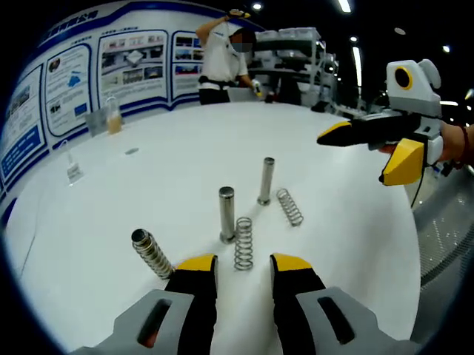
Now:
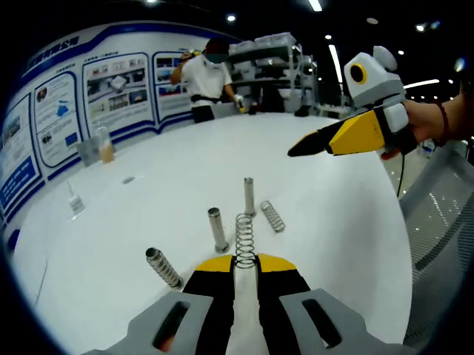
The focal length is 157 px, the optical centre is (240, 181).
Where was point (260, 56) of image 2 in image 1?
[282, 47]
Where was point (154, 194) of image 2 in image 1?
[157, 168]
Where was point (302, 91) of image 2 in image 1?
[320, 88]
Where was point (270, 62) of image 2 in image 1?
[291, 54]
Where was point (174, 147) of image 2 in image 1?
[185, 124]
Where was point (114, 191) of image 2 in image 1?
[115, 161]
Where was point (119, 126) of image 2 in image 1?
[131, 99]
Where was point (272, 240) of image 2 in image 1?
[286, 234]
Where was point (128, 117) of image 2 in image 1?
[141, 91]
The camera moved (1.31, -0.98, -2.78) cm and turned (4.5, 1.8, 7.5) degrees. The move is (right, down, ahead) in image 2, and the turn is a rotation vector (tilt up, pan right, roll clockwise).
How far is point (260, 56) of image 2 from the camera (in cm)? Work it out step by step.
In image 1: (282, 47)
Lens distortion: too large to triangulate
Estimated depth ≈ 210.8 cm
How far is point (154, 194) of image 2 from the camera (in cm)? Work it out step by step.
In image 1: (157, 168)
Lens distortion: too large to triangulate
Estimated depth ≈ 28.4 cm
